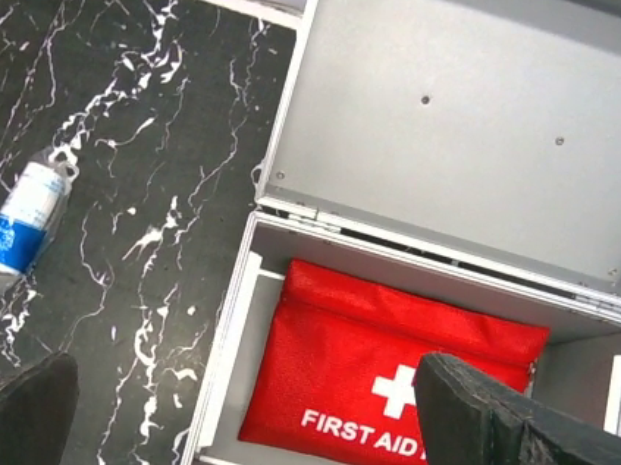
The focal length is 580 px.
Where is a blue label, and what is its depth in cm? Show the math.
Location: (13, 241)
Edges: (3, 264), (21, 222)
Size in the image = √((21 − 3)² + (264 − 222)²) = 46 px
Real size ≈ 3.2 cm
Distance from the camera = focal length × real size / size in the image = 580 × 3.2 / 46 = 40.3 cm
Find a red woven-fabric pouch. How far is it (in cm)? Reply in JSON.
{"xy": [342, 332], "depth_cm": 39.4}
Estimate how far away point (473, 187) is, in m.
0.36
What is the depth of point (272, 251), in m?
0.39
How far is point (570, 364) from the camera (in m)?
0.41
